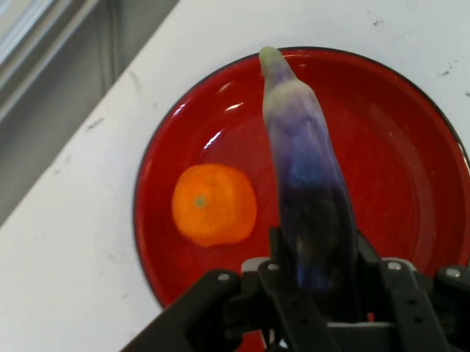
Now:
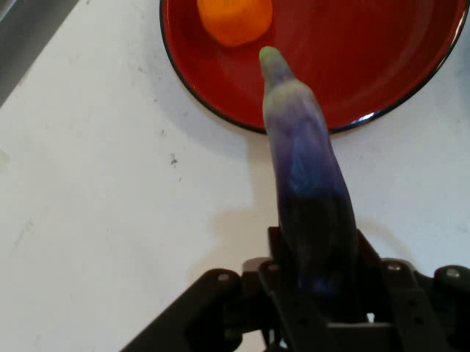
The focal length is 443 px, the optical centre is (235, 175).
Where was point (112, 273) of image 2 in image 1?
out of view
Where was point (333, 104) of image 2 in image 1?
hidden
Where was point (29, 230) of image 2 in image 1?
out of view
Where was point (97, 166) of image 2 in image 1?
out of view
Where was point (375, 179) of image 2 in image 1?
out of view
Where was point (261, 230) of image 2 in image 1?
out of view
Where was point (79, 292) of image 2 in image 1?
out of view
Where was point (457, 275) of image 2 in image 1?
on the gripper
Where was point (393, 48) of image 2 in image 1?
hidden
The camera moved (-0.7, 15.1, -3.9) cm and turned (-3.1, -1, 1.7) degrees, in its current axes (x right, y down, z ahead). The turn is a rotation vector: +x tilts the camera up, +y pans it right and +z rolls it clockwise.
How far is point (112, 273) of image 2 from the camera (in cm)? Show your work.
Match in image 1: out of view, so can't triangulate
Estimated depth ≈ 39.0 cm
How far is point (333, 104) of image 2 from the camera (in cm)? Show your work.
Match in image 1: hidden, so can't triangulate
Estimated depth ≈ 36.6 cm
